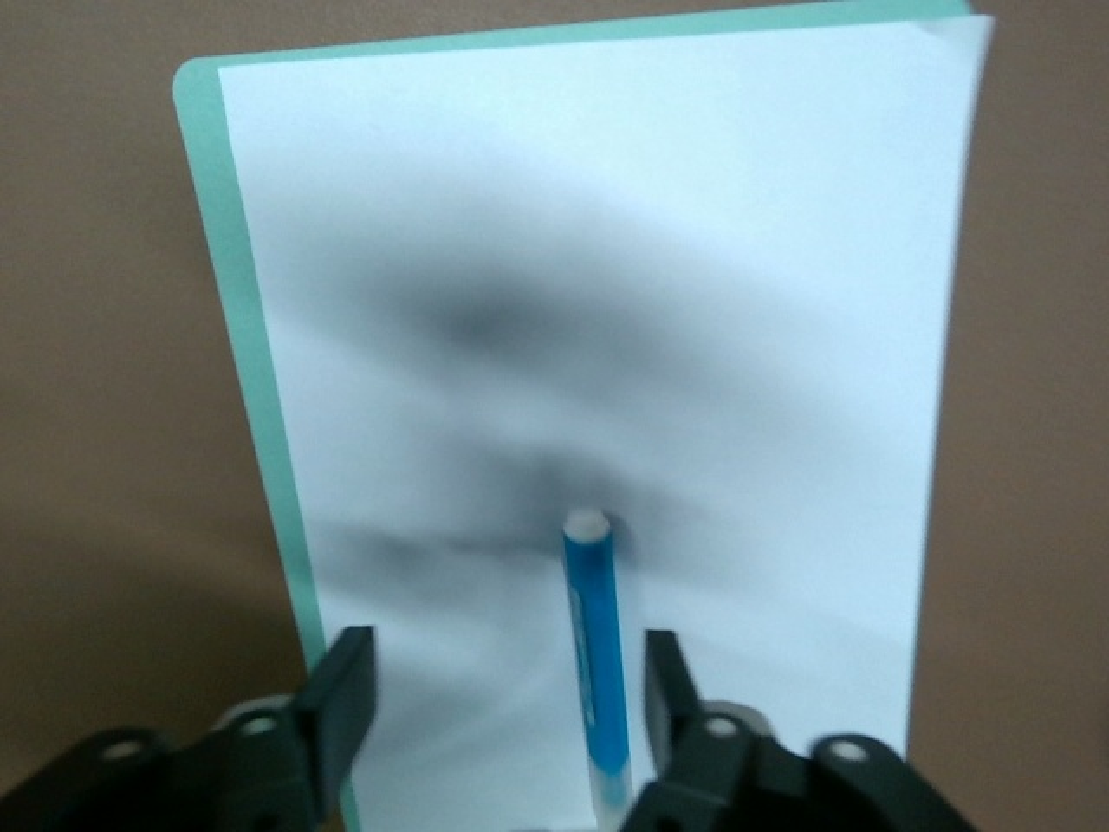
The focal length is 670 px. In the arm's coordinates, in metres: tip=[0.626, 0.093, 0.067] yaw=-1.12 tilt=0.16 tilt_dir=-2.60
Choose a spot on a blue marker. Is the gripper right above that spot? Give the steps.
Blue marker: pixel (595, 668)
Going straight down, the gripper lands at: (521, 538)
Offset right in the image ≈ 0.025 m
Offset up in the image ≈ -0.045 m
Image right, in the arm's axes = (cos(yaw), sin(yaw)) = (cos(-1.12), sin(-1.12)) = (0.436, -0.900)
Image up, in the arm's axes = (-sin(yaw), cos(yaw)) = (0.900, 0.436)
Move = offset right × image right + offset up × image up = 0.025 × (0.436, -0.900) + (-0.045) × (0.900, 0.436) = (-0.030, -0.042) m
Goal = tip + move = (0.626, 0.093) + (-0.030, -0.042) = (0.596, 0.051) m
Length of the move = √((-0.030)² + (-0.042)²) = 0.052 m
Lined up (within 0.02 m)? 0.052 ≥ 0.02, so no
